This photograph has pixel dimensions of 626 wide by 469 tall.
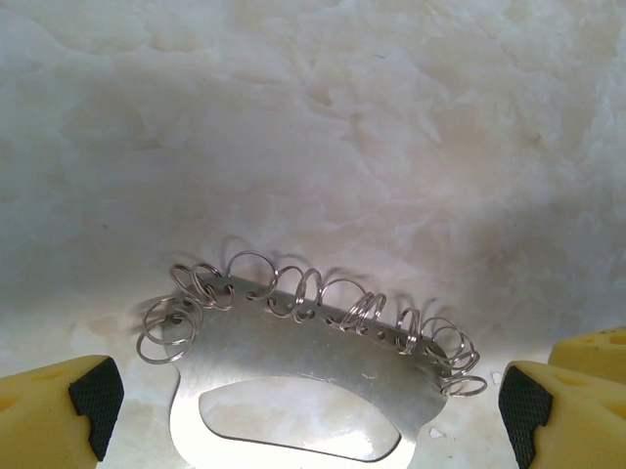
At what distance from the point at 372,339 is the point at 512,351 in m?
0.097

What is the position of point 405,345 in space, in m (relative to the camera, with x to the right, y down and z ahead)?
(0.052, 0.056, 0.200)

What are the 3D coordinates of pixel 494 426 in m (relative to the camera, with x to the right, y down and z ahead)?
(0.107, 0.108, 0.217)

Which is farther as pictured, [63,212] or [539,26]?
[539,26]

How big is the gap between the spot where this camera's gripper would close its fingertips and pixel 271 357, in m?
0.084

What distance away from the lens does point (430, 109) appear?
8.67 inches

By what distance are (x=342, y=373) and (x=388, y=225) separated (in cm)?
7.9

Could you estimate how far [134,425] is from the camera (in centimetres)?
15.0

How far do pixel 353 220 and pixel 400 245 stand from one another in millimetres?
31

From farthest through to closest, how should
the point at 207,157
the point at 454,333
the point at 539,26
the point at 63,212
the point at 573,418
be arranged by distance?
1. the point at 539,26
2. the point at 454,333
3. the point at 207,157
4. the point at 63,212
5. the point at 573,418

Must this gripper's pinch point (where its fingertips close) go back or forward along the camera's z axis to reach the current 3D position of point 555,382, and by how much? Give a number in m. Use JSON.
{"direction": "back", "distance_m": 0.017}

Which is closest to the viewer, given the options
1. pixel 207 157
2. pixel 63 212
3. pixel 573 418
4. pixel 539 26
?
pixel 573 418

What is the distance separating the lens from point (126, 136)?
158 mm

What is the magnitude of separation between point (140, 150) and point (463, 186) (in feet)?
0.569

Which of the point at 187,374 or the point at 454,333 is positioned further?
the point at 454,333

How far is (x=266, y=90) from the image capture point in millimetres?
184

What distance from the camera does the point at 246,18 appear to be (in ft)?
0.600

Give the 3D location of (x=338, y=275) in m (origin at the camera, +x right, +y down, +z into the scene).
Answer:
(0.016, 0.018, 0.189)

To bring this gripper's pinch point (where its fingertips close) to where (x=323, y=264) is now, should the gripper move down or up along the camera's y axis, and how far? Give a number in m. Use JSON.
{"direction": "up", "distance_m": 0.021}

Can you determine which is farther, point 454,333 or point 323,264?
point 454,333

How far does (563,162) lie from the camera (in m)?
0.260

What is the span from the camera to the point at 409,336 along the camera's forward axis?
0.660 feet

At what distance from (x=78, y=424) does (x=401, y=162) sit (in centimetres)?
18.2

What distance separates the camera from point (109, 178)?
0.508 feet

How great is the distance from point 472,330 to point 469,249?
0.046m

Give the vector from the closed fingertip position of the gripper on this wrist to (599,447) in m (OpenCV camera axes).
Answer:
(0.048, 0.001, -0.030)

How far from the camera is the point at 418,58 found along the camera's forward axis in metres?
0.220
